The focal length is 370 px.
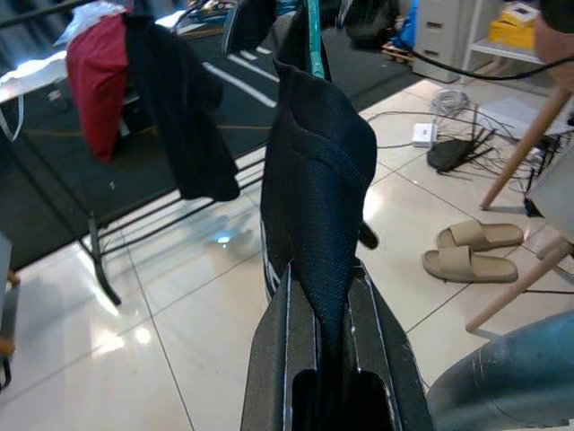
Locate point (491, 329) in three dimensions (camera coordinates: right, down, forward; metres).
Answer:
(0.545, 0.314, 0.983)

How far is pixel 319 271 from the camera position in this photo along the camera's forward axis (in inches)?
3.24

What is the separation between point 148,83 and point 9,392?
0.982 metres

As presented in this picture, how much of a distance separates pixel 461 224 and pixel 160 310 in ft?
3.387

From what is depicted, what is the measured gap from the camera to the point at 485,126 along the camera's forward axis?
1.594m

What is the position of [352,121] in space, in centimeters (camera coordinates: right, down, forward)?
(1.9, -2.8, 11.1)

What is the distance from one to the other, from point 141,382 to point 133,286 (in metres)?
0.362

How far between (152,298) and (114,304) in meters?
0.131

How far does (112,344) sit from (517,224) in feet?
4.447

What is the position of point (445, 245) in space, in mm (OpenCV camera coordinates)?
(506, 104, 1187)

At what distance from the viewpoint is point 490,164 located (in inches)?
55.32

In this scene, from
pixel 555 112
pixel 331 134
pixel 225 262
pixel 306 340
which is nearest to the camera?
pixel 306 340

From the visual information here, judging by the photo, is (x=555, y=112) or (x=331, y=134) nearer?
(x=331, y=134)

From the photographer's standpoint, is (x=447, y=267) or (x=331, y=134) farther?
(x=447, y=267)

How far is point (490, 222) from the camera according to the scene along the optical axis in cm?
122.7

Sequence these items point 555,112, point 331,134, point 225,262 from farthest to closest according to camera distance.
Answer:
point 225,262 > point 555,112 > point 331,134

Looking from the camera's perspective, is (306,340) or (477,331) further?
(477,331)

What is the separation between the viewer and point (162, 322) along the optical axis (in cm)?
115.6

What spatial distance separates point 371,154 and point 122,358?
118.8 cm

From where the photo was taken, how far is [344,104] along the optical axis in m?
0.112

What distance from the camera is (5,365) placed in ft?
3.602

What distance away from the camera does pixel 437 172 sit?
1.443m

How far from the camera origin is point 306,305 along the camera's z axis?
0.252 feet
